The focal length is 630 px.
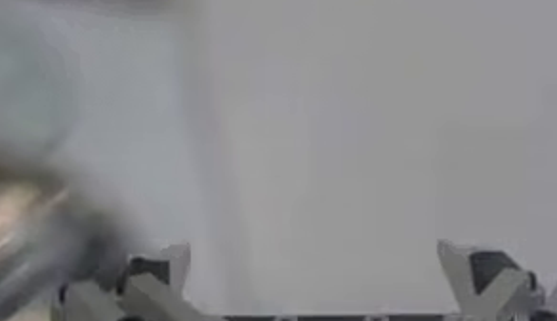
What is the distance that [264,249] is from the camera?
665mm

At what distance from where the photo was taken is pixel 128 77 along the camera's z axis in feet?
2.575

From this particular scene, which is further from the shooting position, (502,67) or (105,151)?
(105,151)

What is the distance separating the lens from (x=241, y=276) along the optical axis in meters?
0.686

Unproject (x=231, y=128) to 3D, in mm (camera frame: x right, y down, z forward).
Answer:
(-55, -38, 750)

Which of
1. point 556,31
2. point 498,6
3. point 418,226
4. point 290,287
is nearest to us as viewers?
point 556,31

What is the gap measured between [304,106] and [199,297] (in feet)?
0.723

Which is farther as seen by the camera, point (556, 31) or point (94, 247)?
point (94, 247)

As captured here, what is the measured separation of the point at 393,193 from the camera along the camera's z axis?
1.643 feet

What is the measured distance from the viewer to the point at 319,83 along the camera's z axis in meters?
0.602

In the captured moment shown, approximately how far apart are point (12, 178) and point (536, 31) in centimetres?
35.9

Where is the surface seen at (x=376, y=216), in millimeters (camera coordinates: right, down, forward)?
(80, 45, 517)

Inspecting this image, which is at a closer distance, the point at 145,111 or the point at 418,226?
the point at 418,226

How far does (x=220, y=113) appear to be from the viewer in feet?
2.550

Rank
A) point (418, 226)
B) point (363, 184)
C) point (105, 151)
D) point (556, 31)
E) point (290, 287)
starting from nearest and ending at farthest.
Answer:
point (556, 31) < point (418, 226) < point (363, 184) < point (290, 287) < point (105, 151)

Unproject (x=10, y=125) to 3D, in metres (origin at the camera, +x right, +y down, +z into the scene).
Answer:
(-0.282, -0.038, 0.663)

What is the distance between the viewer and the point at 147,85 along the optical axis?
31.15 inches

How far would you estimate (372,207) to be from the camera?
1.714ft

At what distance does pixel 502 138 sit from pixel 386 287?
158 mm

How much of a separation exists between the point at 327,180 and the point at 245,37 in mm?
245

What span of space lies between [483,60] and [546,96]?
60mm

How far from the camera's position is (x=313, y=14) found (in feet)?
2.036

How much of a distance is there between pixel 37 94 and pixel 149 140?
0.134 m
